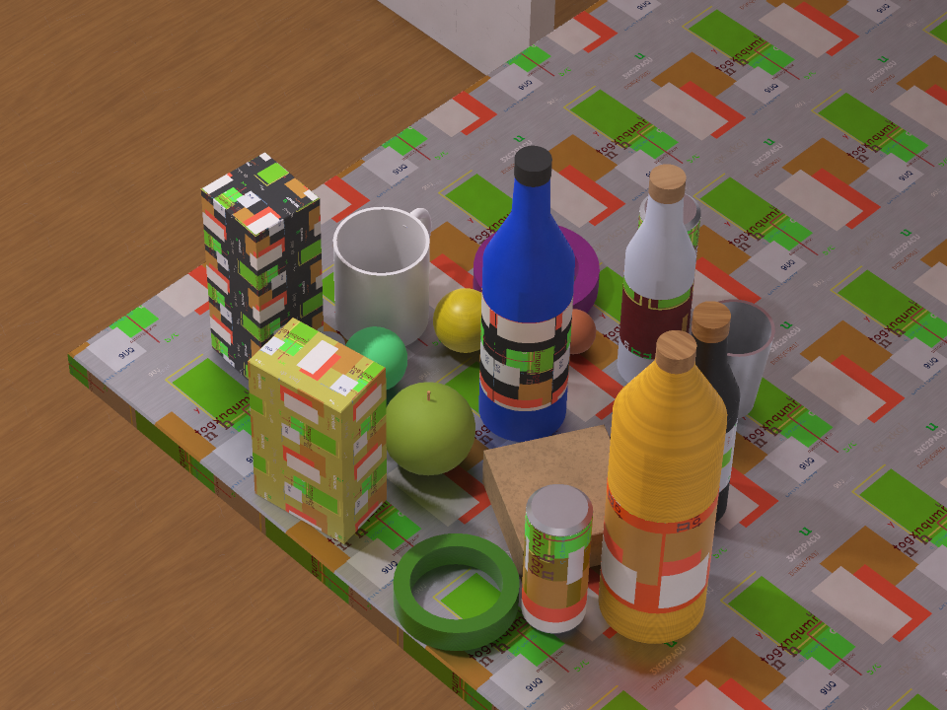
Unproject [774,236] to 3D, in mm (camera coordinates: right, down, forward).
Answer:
(276, -109, 2783)

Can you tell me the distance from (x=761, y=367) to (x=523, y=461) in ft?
0.729

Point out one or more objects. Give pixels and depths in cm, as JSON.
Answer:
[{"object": "bottle", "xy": [656, 274], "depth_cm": 254.9}, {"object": "ball", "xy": [459, 319], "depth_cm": 263.9}]

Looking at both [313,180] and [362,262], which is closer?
[362,262]

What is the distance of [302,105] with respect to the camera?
4.221m

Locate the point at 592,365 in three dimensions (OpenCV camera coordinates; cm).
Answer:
(10.5, 0.9, 267.2)

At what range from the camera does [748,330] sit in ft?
8.581

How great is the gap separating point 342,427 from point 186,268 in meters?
1.614

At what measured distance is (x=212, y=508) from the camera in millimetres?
3731

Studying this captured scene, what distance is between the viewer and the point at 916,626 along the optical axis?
8.148ft

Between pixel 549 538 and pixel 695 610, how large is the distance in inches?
6.23

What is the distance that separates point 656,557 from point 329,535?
30.4cm

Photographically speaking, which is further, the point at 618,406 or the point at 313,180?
the point at 313,180

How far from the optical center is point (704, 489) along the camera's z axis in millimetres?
2340

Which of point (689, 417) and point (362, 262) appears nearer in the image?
point (689, 417)

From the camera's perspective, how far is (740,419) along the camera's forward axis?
8.635 ft

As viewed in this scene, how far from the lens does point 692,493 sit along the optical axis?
2333mm

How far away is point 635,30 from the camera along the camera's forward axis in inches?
116.98
